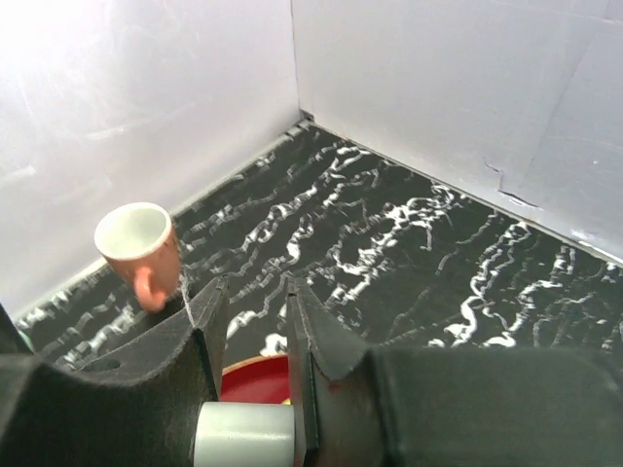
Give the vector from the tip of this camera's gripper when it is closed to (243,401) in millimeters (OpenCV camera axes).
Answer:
(-48, 148, 266)

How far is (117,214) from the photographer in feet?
1.52

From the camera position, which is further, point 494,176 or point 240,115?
point 240,115

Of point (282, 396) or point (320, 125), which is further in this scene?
point (320, 125)

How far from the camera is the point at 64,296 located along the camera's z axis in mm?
512

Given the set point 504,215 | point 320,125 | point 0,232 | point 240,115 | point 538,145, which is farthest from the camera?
point 320,125

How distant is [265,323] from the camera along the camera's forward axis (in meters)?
0.48

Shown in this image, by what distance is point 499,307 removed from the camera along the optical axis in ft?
1.60

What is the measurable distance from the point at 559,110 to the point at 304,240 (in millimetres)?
336

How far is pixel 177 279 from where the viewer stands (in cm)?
49.9

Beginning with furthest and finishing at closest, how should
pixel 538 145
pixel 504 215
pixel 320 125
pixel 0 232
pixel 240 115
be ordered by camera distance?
pixel 320 125 → pixel 240 115 → pixel 504 215 → pixel 538 145 → pixel 0 232

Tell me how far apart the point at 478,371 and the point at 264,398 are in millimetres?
417

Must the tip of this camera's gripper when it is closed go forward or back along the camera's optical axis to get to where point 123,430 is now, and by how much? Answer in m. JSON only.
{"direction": "back", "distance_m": 0.098}

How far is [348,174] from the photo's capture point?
654mm

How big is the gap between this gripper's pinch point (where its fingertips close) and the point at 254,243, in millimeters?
420

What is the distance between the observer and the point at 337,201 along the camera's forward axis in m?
0.61

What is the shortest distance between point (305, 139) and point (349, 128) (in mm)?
77

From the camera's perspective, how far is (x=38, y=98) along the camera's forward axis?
43.9 centimetres

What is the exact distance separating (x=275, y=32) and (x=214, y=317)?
0.64 m

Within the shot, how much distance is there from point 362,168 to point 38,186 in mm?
448

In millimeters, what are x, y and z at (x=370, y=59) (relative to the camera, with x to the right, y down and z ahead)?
(85, -255, 628)

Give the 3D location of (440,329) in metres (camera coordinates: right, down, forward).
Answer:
(0.140, 0.105, 0.471)

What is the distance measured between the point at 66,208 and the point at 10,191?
0.07m

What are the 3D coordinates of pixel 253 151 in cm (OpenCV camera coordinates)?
(-10.2, -14.3, 72.9)

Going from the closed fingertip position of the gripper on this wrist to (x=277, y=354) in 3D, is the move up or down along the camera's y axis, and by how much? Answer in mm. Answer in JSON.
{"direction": "down", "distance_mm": 104}

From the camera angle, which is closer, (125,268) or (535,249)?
(125,268)

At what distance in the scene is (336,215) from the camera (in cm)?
59.4
